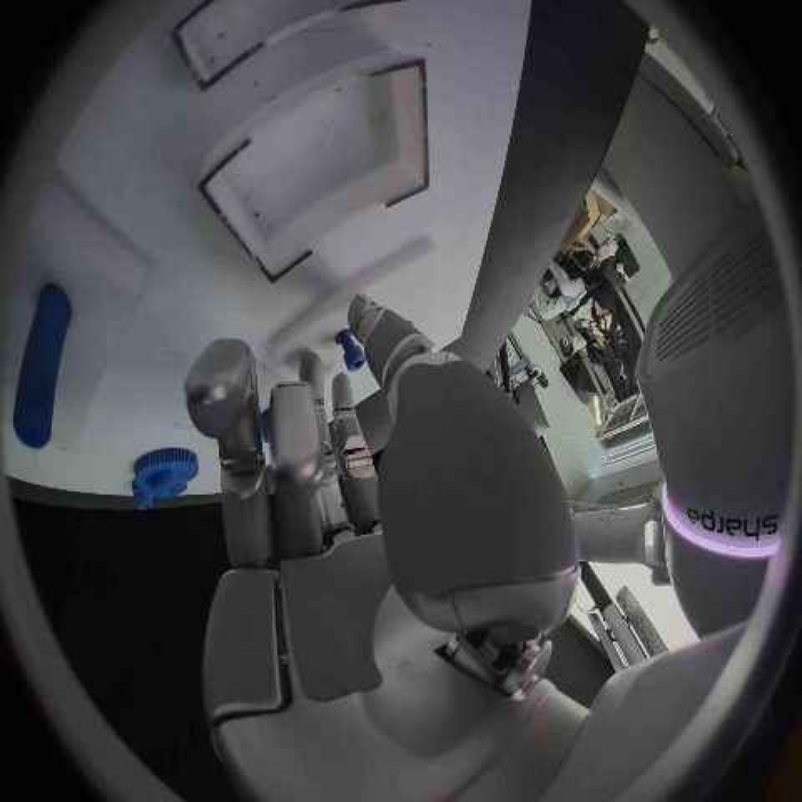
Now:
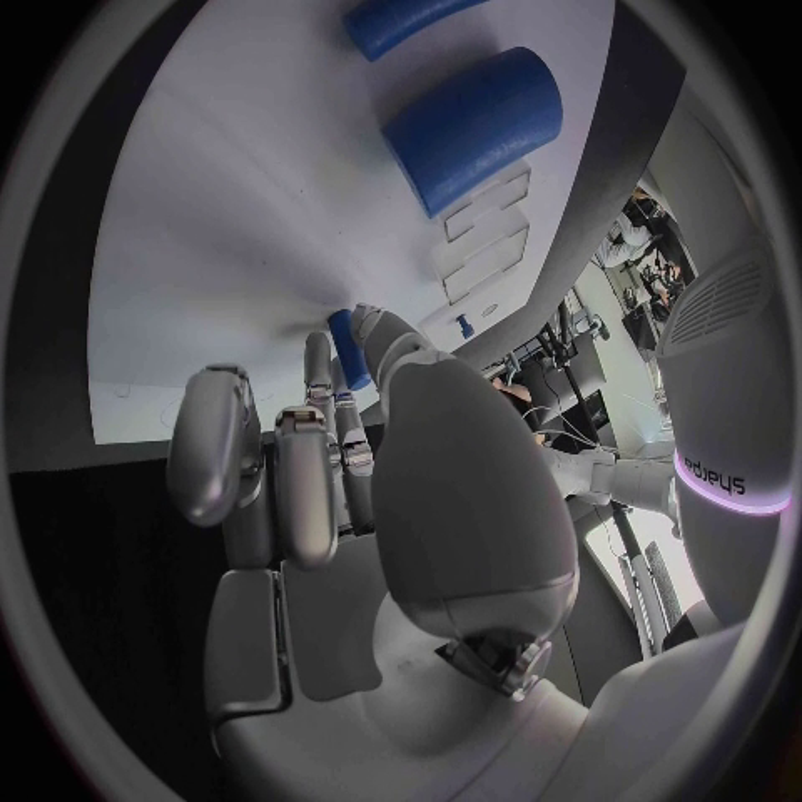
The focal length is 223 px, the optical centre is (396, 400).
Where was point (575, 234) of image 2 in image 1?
[524, 227]
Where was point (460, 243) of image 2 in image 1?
[242, 95]
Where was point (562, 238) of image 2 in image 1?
[507, 224]
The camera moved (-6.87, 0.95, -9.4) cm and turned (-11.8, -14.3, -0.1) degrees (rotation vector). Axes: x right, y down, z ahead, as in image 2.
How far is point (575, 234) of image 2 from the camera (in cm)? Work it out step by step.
Match in image 1: (524, 227)
Lens distortion: too large to triangulate
Depth ≈ 19.2 cm
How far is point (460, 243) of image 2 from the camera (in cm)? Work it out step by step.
Match in image 1: (242, 95)
Lens distortion: too large to triangulate
Depth ≈ 11.6 cm
